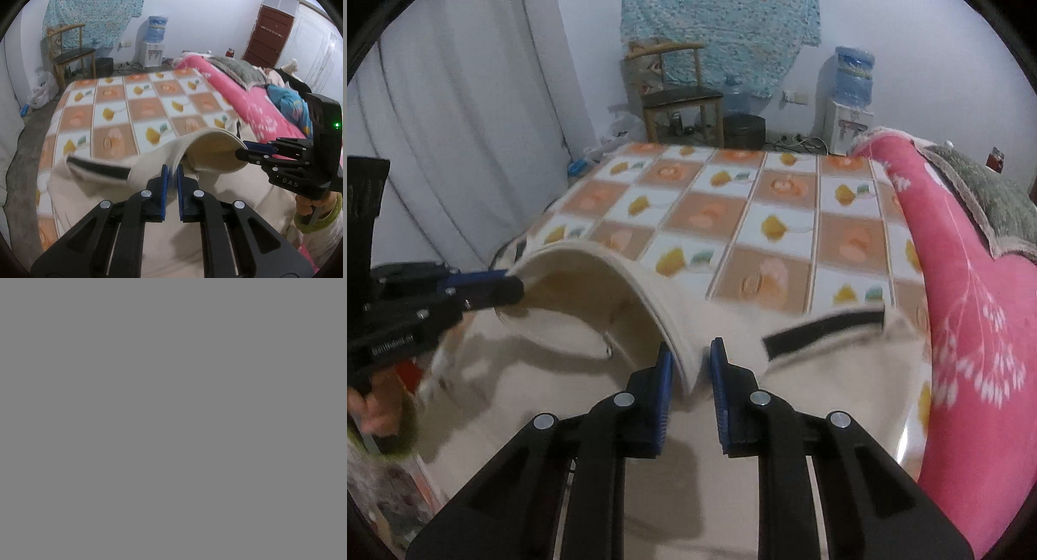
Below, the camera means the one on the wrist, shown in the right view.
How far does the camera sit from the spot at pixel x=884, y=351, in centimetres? 17.8
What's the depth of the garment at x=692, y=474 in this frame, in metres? 0.153
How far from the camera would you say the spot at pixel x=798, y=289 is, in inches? 10.3
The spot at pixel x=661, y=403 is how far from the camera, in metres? 0.082
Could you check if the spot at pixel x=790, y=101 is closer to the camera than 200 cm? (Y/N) Y
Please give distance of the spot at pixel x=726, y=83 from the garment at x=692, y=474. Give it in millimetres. 1914
